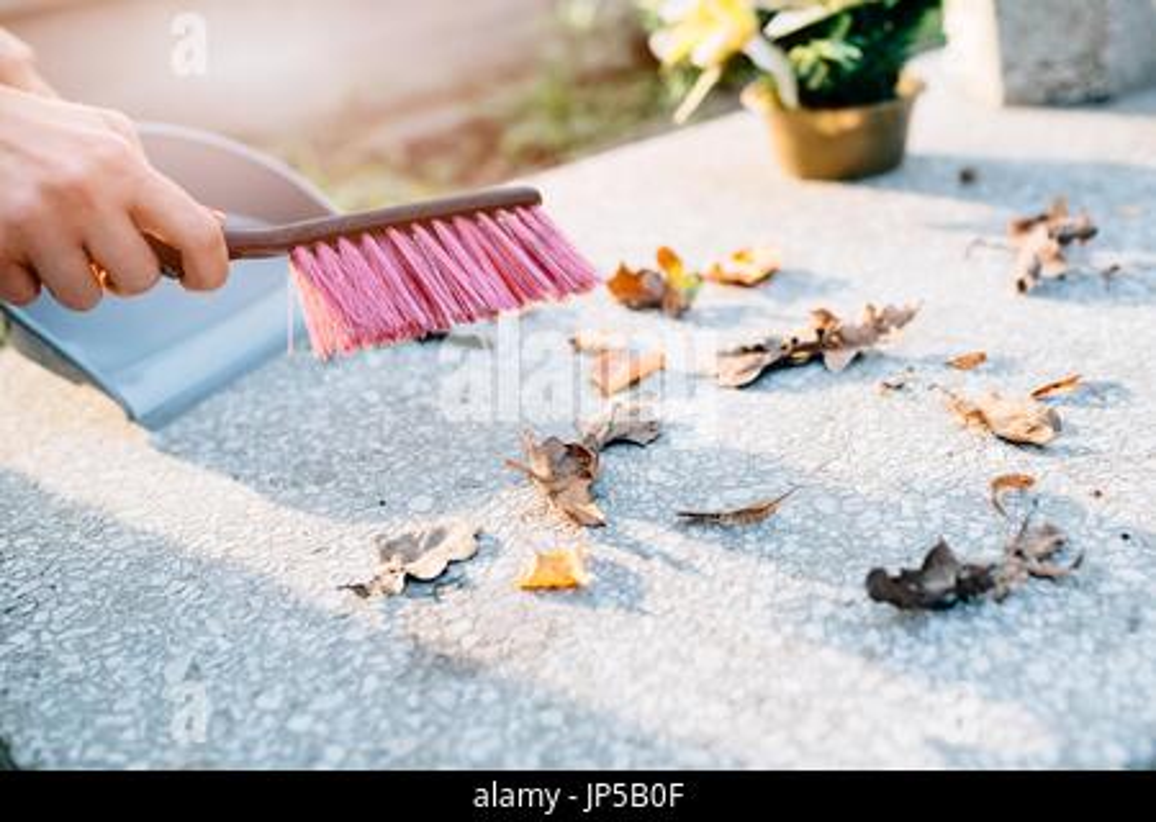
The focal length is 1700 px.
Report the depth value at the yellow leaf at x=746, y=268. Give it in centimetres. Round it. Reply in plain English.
119 cm.
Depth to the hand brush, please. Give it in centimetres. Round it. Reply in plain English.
94 cm.
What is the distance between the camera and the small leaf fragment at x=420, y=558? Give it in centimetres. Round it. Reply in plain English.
Close to 90 cm.
